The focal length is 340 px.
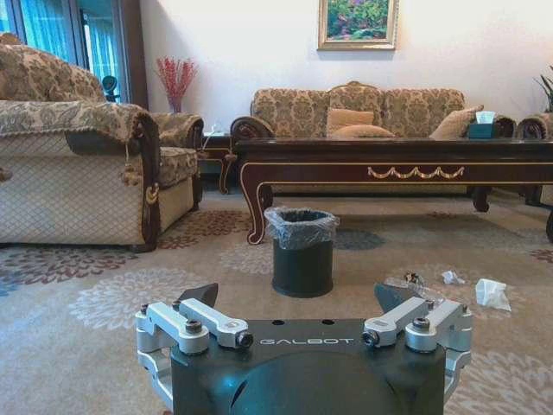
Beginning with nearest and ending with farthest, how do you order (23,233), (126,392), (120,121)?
(126,392), (120,121), (23,233)

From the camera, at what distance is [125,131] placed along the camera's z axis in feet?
4.317

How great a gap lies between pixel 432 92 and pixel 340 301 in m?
2.898

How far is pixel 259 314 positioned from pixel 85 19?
136.15 inches

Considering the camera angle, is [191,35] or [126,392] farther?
[191,35]

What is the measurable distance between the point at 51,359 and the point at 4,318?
1.073 feet

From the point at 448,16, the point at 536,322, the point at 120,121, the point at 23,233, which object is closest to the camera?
the point at 536,322

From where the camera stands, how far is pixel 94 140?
1326mm

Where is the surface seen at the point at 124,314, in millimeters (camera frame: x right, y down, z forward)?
(-485, 322, 1070)

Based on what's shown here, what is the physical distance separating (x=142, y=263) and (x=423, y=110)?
2.944 meters

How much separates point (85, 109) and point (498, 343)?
1593 millimetres

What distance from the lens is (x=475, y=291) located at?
1.212 metres

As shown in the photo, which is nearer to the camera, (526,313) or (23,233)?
(526,313)

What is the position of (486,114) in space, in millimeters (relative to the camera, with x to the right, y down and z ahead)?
(1166, -550, 1899)

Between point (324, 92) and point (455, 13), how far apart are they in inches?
60.97

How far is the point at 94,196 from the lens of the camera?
4.972 ft

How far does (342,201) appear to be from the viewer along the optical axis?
8.968 ft

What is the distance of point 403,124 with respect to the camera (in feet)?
10.818

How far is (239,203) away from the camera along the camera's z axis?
2.651 metres

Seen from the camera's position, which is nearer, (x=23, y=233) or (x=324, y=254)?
(x=324, y=254)

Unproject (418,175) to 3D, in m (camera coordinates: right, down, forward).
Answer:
(0.672, -0.179, 1.630)

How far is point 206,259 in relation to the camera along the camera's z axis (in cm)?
152.7

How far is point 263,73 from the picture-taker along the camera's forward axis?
3559 millimetres
